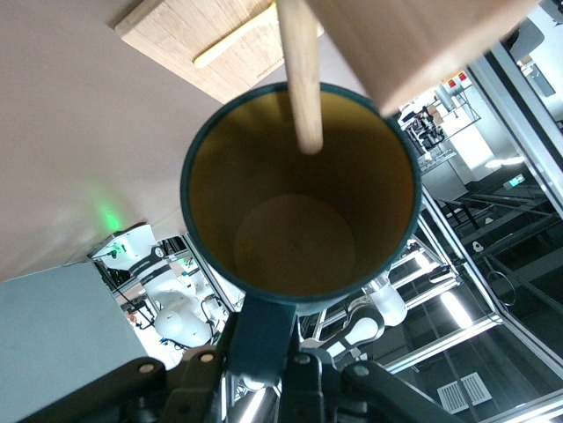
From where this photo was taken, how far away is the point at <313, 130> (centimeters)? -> 12.1
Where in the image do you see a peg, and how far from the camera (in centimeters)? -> <299, 71>, 9.2 cm
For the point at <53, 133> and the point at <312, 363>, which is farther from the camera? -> point at <53, 133>
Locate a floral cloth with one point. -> not in this picture
